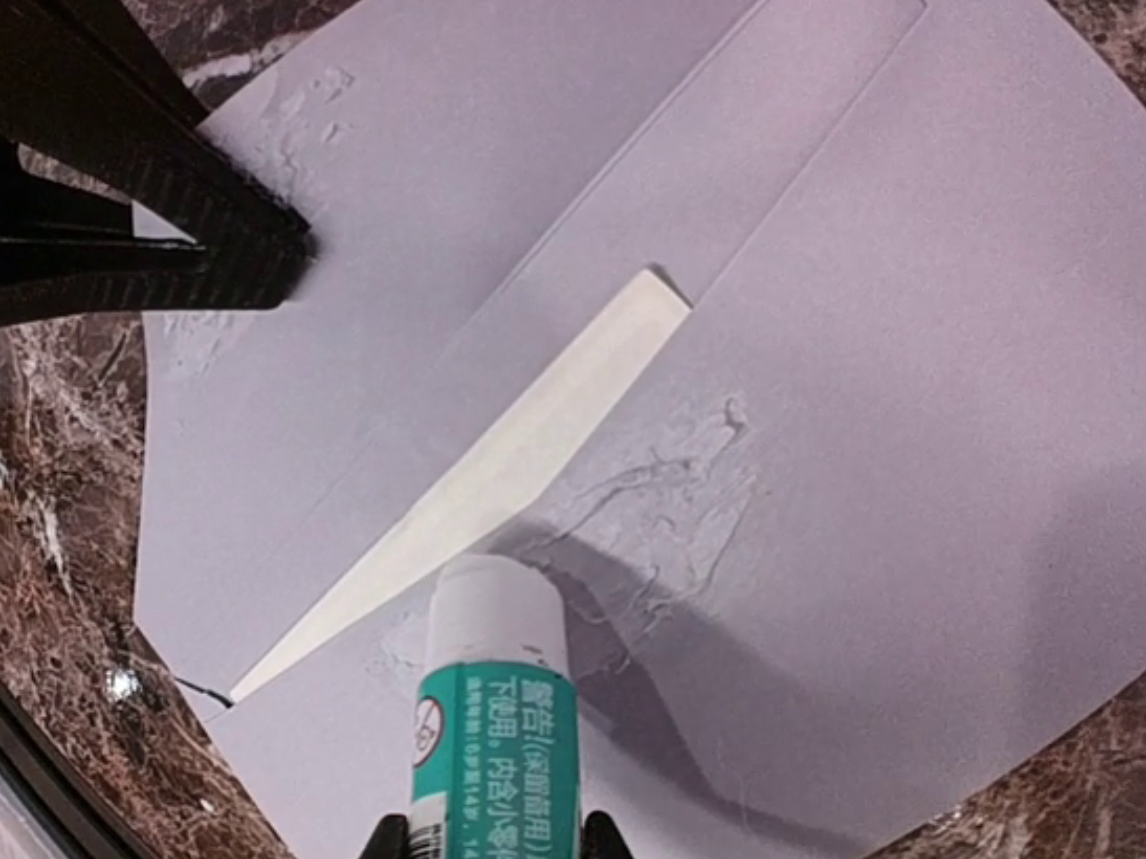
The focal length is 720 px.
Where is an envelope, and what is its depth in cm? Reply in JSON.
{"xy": [862, 545], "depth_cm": 9.4}
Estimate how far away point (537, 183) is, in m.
0.106
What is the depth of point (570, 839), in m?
0.080
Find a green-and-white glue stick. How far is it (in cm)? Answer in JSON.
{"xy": [495, 818], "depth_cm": 7.8}
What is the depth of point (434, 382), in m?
0.119
